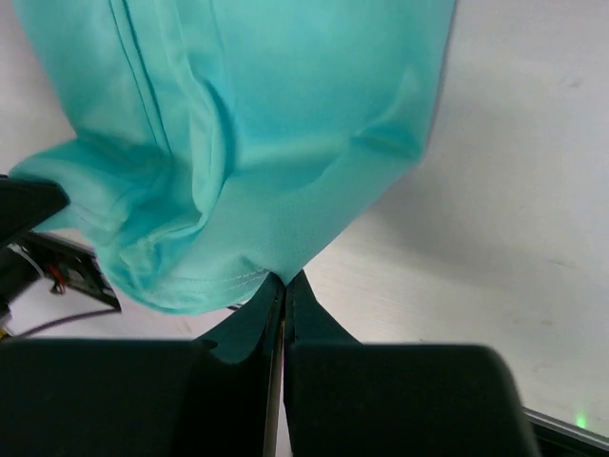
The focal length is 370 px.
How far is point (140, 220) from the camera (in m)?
0.216
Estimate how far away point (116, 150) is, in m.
0.241
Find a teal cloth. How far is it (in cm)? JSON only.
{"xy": [242, 126], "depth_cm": 20.6}
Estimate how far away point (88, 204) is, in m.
0.207
